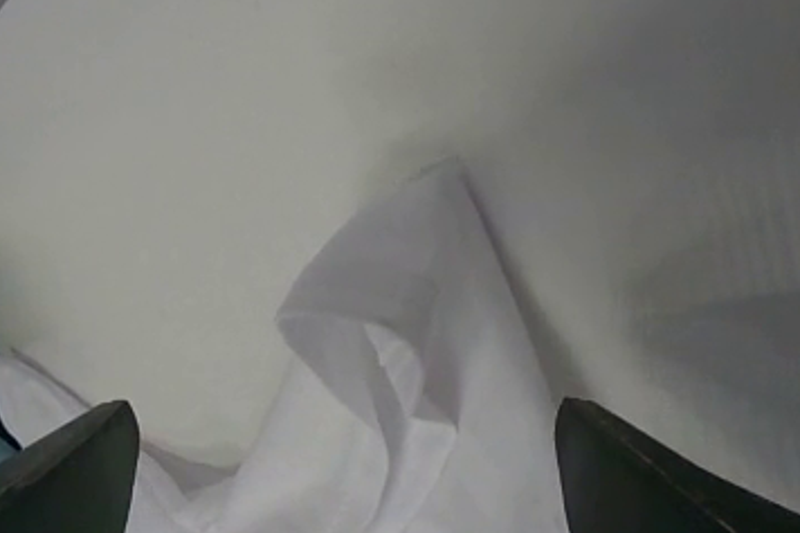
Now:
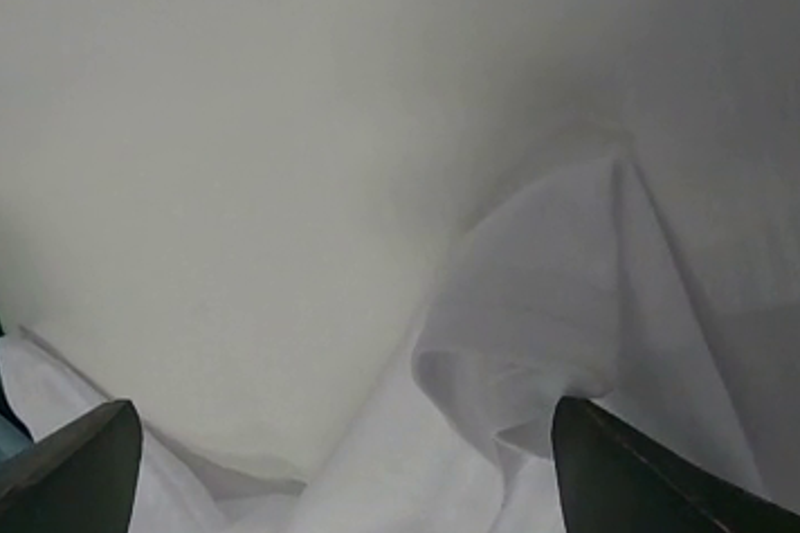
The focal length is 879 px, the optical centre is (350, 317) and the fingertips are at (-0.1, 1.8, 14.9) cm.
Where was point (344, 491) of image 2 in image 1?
[273, 460]
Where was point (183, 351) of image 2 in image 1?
[150, 357]
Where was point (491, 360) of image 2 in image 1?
[354, 339]
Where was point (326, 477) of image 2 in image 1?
[262, 451]
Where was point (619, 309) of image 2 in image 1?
[440, 292]
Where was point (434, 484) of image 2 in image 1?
[341, 449]
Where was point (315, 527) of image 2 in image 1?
[252, 494]
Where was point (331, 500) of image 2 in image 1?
[265, 469]
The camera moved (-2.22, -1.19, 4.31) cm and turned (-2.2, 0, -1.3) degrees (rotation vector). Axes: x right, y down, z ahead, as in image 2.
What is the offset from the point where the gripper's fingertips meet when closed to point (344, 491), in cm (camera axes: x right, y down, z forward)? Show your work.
Same point in image 1: (273, 460)
Lens distortion: small
With the camera's turn undone = (273, 460) rotated by (2.2, 0, 1.3) degrees = (271, 424)
Disparity in x = 271 - 344 = -73 px
Pixels from centre = 271 - 350 = -79 px
Depth = (focal length * move right - pixels from centre * move ahead) / disparity = (879 * (-2.22) - (-79) * 4.31) / (-73) = (-1951.38 - (-340.49)) / (-73) = -1610.89 / (-73) = 22.1 cm
Right of the camera = (x - centre x) * depth / focal length = (344 - 350) * 22.1 / 879 = -0.2 cm
Down from the camera = (y - centre y) * depth / focal length = (491 - 317) * 22.1 / 879 = 4.4 cm
Offset = (right, down, depth) - fingertips = (-0.2, 4.4, 22.1) - (-0.1, 1.8, 14.9) = (-0.1, 2.6, 7.2) cm
If I closed now, would that point be between the fingertips? no
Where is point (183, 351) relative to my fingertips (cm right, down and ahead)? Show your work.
Same point in image 1: (150, 357)
Lens distortion: small
With the camera's turn undone = (150, 357) rotated by (2.2, 0, 1.3) degrees = (150, 319)
Disparity in x = 150 - 183 = -33 px
Pixels from centre = 150 - 350 = -200 px
Depth = (focal length * move right - pixels from centre * move ahead) / disparity = (879 * (-2.22) - (-200) * 4.31) / (-33) = (-1951.38 - (-862)) / (-33) = -1089.38 / (-33) = 33.0 cm
Right of the camera = (x - centre x) * depth / focal length = (183 - 350) * 33.0 / 879 = -6.3 cm
Down from the camera = (y - centre y) * depth / focal length = (351 - 317) * 33.0 / 879 = 1.3 cm
Offset = (right, down, depth) - fingertips = (-6.3, 1.3, 33.0) - (-0.1, 1.8, 14.9) = (-6.2, -0.5, 18.1) cm
If I closed now, would that point be between the fingertips? no
